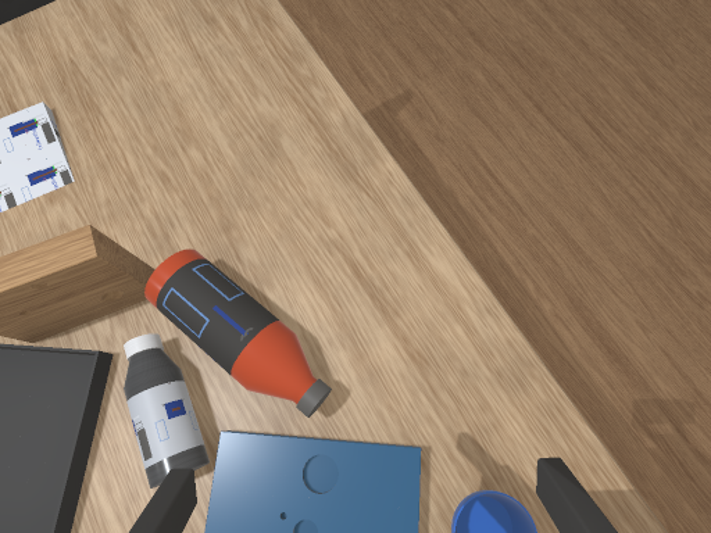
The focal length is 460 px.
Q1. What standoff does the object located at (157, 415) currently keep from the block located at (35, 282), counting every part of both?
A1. 5 centimetres

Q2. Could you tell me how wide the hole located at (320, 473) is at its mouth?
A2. 3 centimetres

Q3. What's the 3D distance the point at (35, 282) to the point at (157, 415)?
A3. 14 centimetres

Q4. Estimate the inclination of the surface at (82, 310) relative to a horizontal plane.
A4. 90°

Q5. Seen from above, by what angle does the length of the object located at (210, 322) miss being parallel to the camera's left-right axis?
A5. 39°

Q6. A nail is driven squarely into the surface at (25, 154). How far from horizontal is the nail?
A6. 82°

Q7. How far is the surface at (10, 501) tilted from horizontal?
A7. 0°

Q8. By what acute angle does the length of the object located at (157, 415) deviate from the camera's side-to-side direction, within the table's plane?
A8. 66°

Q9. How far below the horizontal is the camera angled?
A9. 71°

